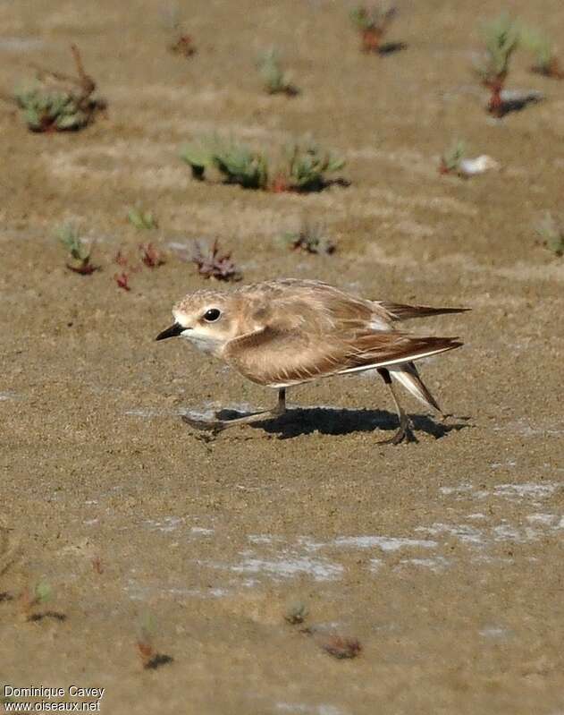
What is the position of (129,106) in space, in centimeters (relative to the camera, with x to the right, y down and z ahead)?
(-134, -220, 1249)

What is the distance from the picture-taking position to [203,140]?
11016 mm

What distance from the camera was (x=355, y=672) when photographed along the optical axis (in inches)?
198

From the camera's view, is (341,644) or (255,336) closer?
(341,644)

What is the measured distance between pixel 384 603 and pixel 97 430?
7.52 feet

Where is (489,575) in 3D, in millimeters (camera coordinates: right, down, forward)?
(849, 893, 5828)

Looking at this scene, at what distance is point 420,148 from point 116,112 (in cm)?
266

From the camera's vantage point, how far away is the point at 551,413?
7691 mm

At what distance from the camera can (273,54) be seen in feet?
41.9

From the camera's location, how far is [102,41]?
14.2 meters

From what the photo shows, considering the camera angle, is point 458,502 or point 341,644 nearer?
point 341,644

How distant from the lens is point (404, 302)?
938cm

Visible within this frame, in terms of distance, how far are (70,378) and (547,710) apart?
3.96 meters

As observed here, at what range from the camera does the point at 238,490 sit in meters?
6.59

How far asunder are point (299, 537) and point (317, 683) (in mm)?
1195

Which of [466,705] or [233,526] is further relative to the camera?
[233,526]

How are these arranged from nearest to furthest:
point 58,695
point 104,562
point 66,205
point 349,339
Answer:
point 58,695
point 104,562
point 349,339
point 66,205

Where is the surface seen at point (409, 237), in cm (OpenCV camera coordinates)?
(93, -87, 1037)

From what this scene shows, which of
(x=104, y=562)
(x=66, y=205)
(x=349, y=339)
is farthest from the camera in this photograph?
(x=66, y=205)

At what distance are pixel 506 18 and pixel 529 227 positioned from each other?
104 inches

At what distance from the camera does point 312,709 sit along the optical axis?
4.82 m

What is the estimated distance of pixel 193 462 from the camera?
22.9 ft

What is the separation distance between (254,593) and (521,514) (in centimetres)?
148
